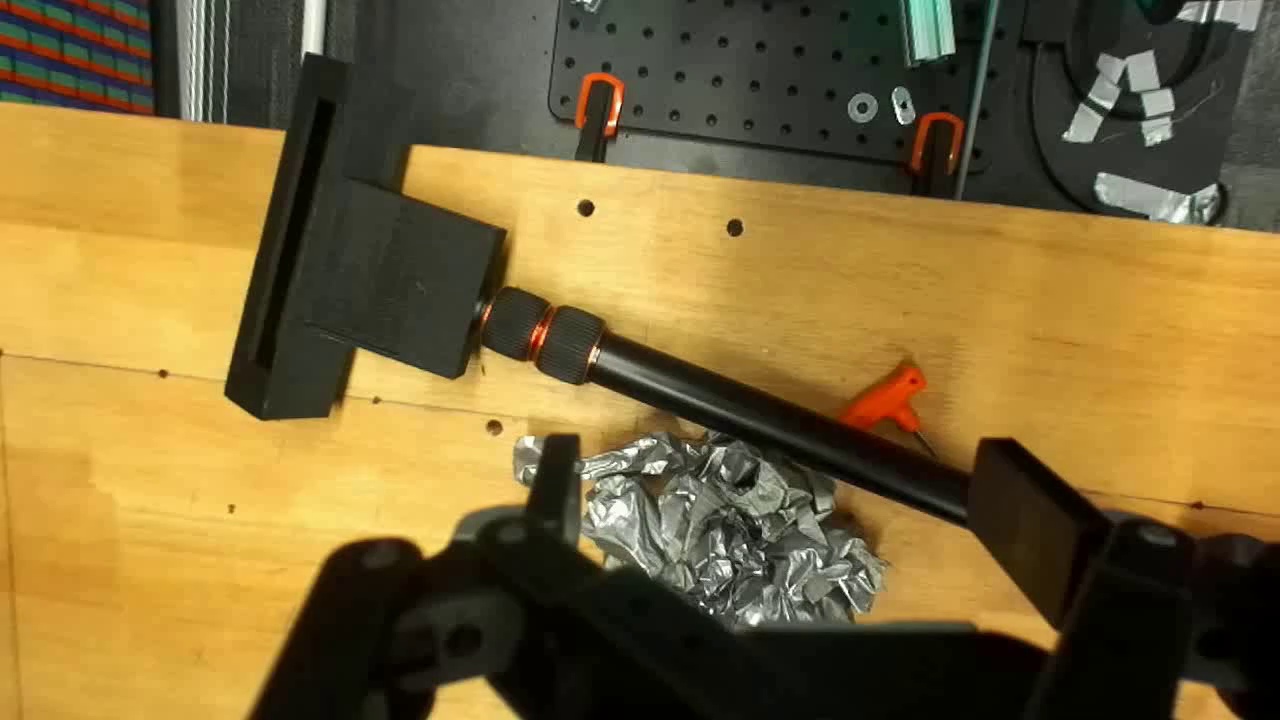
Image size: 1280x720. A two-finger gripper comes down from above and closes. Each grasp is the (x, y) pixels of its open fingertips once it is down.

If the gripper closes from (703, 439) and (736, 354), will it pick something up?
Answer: Yes

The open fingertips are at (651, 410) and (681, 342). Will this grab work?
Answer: Yes

